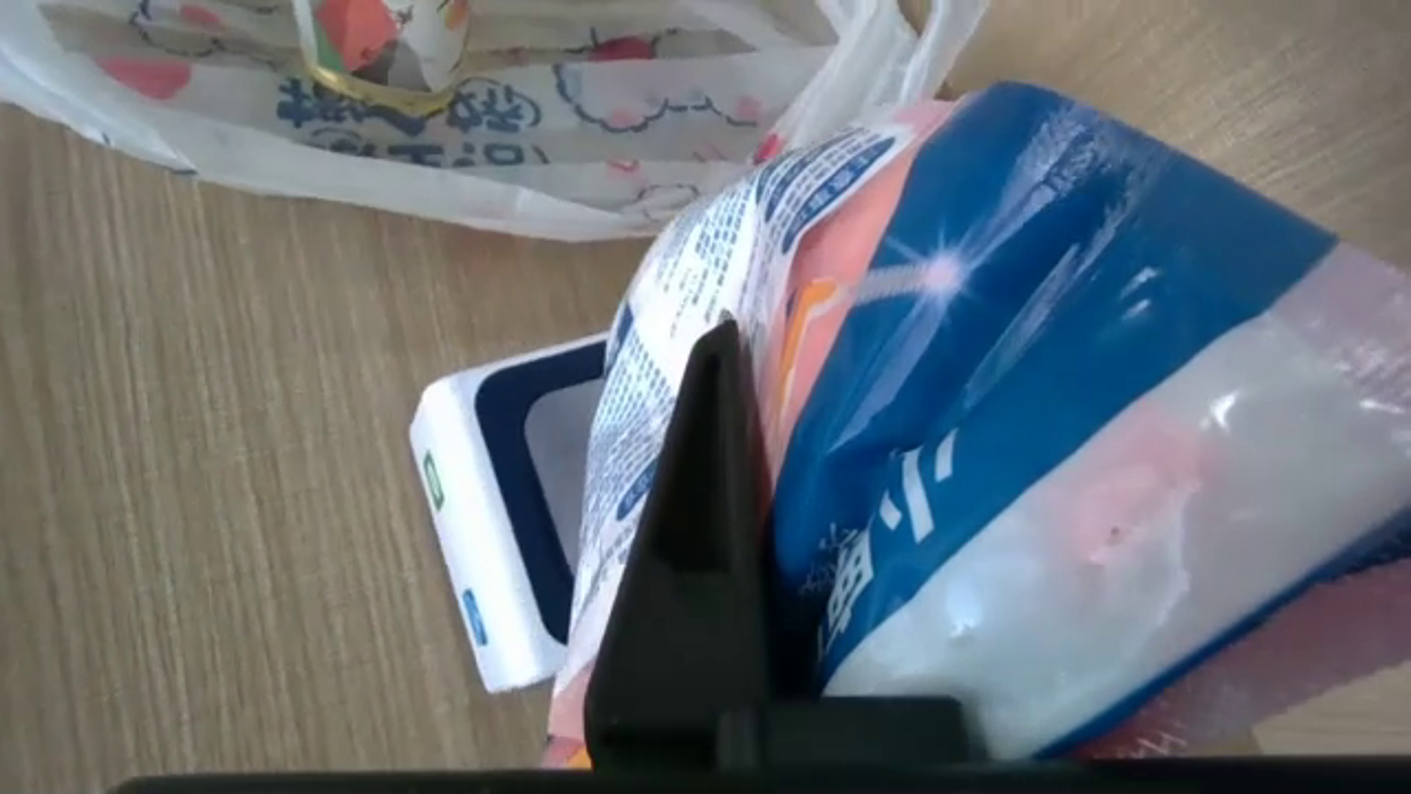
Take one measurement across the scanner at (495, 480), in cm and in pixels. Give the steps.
Actual size ~ 9.8 cm
Edges: (472, 653), (513, 358)
Size in pixels = sqrt((513 - 472)**2 + (653 - 358)**2) = 298 px
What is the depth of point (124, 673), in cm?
21.0
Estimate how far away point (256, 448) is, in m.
0.243
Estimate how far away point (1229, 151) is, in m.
0.325
